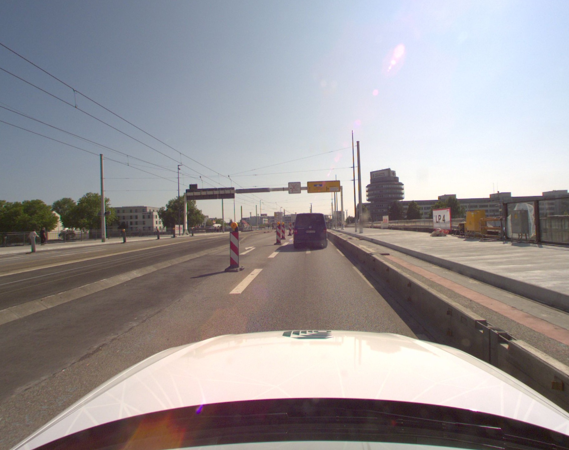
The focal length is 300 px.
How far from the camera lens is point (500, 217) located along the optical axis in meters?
15.9

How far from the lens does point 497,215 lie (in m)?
14.6

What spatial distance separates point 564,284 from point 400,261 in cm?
561

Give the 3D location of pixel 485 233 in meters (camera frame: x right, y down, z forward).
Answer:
(11.13, 0.47, 15.73)

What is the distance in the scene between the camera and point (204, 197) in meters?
55.8

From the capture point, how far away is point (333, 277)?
7.70m

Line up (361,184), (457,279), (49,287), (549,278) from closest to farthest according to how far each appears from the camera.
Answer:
(549,278) < (49,287) < (457,279) < (361,184)

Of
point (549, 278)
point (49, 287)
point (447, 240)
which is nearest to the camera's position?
point (549, 278)

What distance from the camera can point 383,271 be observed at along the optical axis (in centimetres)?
677

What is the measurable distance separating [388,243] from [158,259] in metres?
11.7

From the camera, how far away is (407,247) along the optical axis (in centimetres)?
1382

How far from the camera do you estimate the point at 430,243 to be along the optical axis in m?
14.7

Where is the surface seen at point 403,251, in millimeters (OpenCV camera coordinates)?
(5708, 1211, 13949)

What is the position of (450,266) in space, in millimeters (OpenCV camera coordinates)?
(5252, 1282, 9096)

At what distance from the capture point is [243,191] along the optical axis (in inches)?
2126

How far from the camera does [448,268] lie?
9.07m

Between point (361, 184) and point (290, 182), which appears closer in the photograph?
point (361, 184)

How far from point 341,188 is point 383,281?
46642mm

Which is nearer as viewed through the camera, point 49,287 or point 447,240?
point 49,287

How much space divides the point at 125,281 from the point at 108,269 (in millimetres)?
1700

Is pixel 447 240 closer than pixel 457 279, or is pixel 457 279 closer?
pixel 457 279

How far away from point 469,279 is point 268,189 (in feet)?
155

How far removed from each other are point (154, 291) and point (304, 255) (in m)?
6.99
